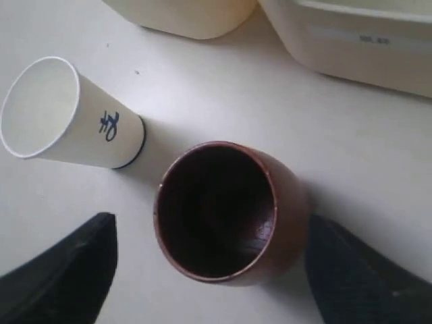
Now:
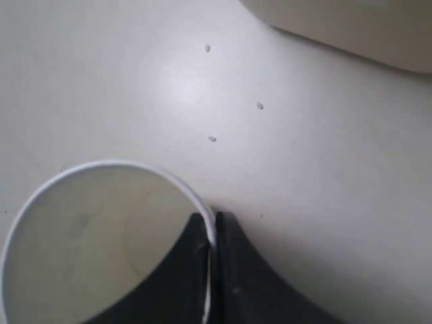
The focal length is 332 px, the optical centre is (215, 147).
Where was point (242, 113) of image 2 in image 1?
[125, 78]
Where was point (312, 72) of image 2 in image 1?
[161, 48]
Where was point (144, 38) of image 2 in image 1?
[65, 45]
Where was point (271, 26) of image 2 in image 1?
[140, 26]
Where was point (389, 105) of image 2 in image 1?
[198, 58]
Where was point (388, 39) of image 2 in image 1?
[173, 15]
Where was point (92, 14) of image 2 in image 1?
[30, 35]
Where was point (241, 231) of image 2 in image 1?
on the gripper
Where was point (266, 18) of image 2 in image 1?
[132, 19]
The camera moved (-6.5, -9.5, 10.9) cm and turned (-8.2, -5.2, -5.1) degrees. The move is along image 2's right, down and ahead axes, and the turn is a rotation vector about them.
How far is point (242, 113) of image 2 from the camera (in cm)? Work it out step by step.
Match in image 1: (125, 78)
Lens distortion: small
With the camera's turn undone = (125, 78) rotated by (8.2, 5.2, 5.1) degrees = (162, 22)
Shift in y = 22 - 113 = -91 px
Pixels from centre = 22 - 147 = -125 px
Depth = (focal length * move down - pixels from centre * move ahead) / shift = (332 * (-9.5) - (-125) * 10.9) / (-91) = (-3154 - (-1362.5)) / (-91) = -1791.5 / (-91) = 19.7 cm
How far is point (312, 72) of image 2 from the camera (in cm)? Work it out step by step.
Match in image 1: (161, 48)
Lens distortion: small
With the camera's turn undone = (161, 48) rotated by (8.2, 5.2, 5.1) degrees = (201, -9)
Shift in x = 201 - 312 = -111 px
Pixels from centre = 201 - 215 = -14 px
Depth = (focal length * move right - pixels from centre * move ahead) / shift = (332 * (-6.5) - (-14) * 10.9) / (-111) = (-2158 - (-152.6)) / (-111) = -2005.4 / (-111) = 18.1 cm
